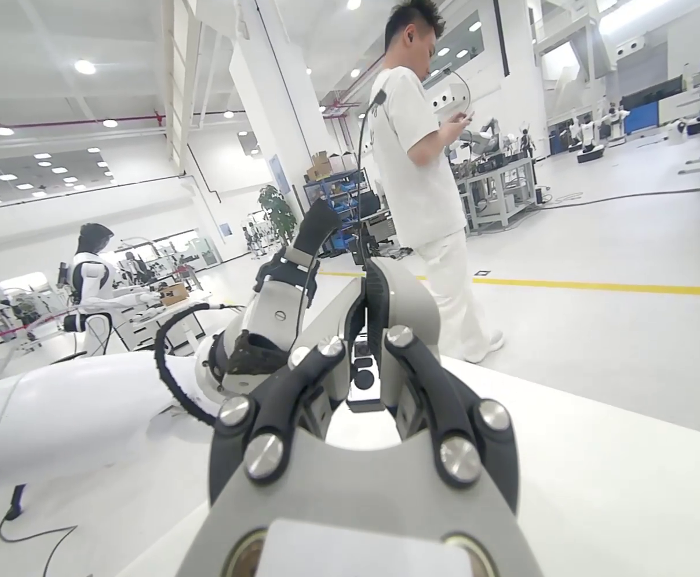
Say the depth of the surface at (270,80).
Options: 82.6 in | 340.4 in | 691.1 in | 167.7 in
167.7 in
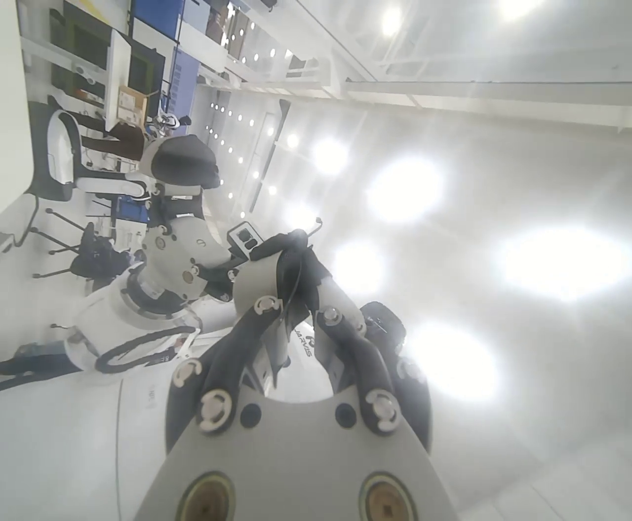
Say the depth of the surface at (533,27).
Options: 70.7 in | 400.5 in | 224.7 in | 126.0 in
70.7 in
